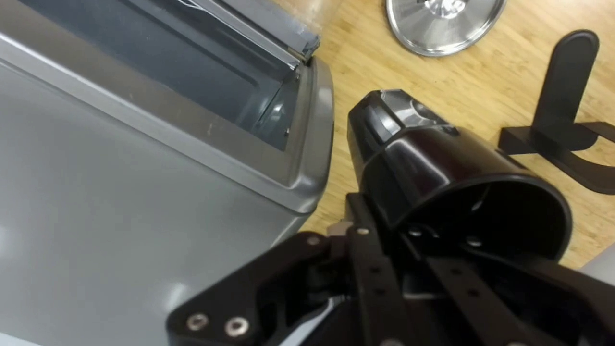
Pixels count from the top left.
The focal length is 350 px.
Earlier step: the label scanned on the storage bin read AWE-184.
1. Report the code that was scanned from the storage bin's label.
The storage bin's label read AWE-184.
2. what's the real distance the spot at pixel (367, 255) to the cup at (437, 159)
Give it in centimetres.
5.1
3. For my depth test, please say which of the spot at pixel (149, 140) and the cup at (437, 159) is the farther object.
spot at pixel (149, 140)
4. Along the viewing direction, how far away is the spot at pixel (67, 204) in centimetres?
18.1
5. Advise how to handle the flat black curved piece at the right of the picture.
Grip it firmly by its flat upright part and lift it slowly so it doesn't tip or scrape the surface.
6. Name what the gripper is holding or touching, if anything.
A dark, shiny cup-like container
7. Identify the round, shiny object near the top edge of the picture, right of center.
It looks like a round silver metal lid with a knob.
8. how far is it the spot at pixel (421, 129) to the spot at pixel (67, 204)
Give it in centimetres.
17.9
